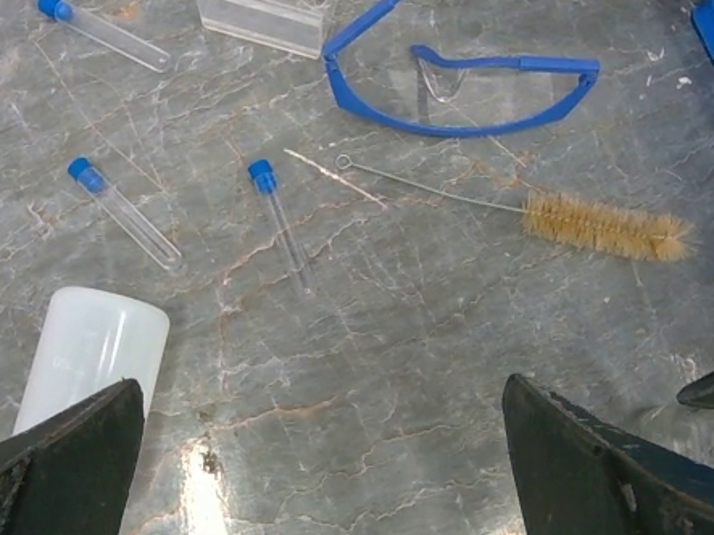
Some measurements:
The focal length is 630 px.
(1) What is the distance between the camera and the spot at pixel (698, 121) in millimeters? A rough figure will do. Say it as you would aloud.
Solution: four hundred eight millimetres
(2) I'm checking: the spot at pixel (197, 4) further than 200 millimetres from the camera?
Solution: yes
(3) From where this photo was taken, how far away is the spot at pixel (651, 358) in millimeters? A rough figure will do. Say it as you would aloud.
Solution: three hundred sixty-four millimetres
